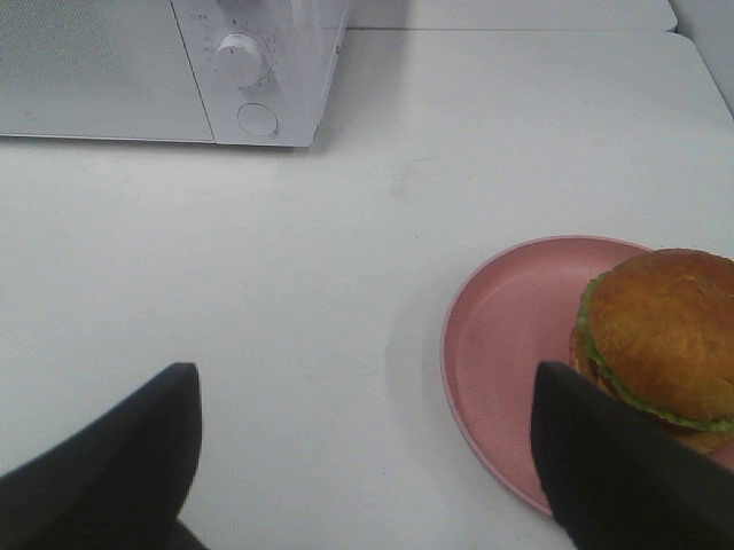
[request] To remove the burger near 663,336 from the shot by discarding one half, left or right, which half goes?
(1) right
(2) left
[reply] (1) right
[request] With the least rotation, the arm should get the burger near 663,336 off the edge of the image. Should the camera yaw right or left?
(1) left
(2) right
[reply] (1) left
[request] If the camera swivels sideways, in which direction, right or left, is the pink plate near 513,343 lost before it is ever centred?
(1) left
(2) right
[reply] (1) left
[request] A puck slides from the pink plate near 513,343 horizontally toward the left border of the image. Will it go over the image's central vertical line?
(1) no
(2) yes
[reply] (2) yes
